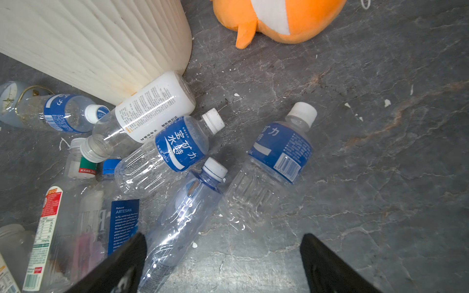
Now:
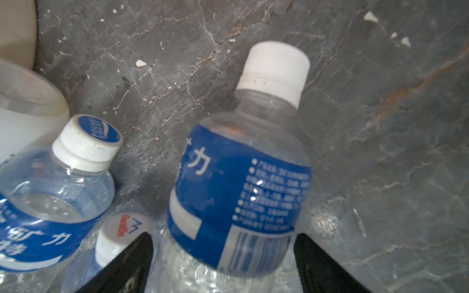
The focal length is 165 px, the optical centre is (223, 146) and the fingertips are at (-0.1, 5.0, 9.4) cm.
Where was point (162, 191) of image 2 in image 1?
[230, 157]
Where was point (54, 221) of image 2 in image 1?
[197, 145]
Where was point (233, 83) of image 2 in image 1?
[281, 115]
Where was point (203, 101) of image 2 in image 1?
[263, 119]
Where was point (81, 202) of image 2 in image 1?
[204, 143]
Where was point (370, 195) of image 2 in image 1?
[338, 182]
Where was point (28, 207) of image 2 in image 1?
[193, 135]
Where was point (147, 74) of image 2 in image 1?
[238, 100]
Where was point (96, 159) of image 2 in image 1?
[217, 127]
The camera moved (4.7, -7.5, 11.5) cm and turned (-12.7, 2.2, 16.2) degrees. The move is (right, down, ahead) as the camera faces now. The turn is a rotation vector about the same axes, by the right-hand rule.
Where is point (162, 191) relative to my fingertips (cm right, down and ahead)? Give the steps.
Same point in image 1: (230, 157)
Lens distortion: small
Corrected for the turn = (230, 157) rotated by (12.7, -2.2, -16.2) degrees = (221, 119)
Disparity in y = 119 − 191 = -72 px
Pixels from centre = 119 − 146 = -27 px
Depth = (focal length × move down − pixels from centre × move ahead) / disparity = (165 × (-7.5) − (-27) × 11.5) / (-72) = (-1237.5 − (-310.5)) / (-72) = -927 / (-72) = 12.9 cm
Right of the camera ≈ -4.8 cm
Down from the camera ≈ 3.3 cm
From the fingertips = (right, down, depth) − fingertips = (-4.8, 3.3, 12.9) − (-0.1, 5.0, 9.4) = (-4.7, -1.7, 3.5) cm
Is that point where the fingertips would close? no
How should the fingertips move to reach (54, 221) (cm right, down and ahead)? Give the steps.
Same point in image 1: (197, 145)
Lens distortion: small
Corrected for the turn = (197, 145) rotated by (12.7, -2.2, -16.2) degrees = (185, 117)
Disparity in x = 185 − 54 = 131 px
Pixels from centre = 185 − 223 = -38 px
Depth = (focal length × move right − pixels from centre × move ahead) / disparity = (165 × 4.7 − (-38) × 11.5) / 131 = (775.5 − (-437)) / 131 = 1212.5 / 131 = 9.3 cm
Right of the camera ≈ -9.6 cm
Down from the camera ≈ 3.9 cm
From the fingertips = (right, down, depth) − fingertips = (-9.6, 3.9, 9.3) − (-0.1, 5.0, 9.4) = (-9.5, -1.1, -0.1) cm
Is that point where the fingertips would close? no
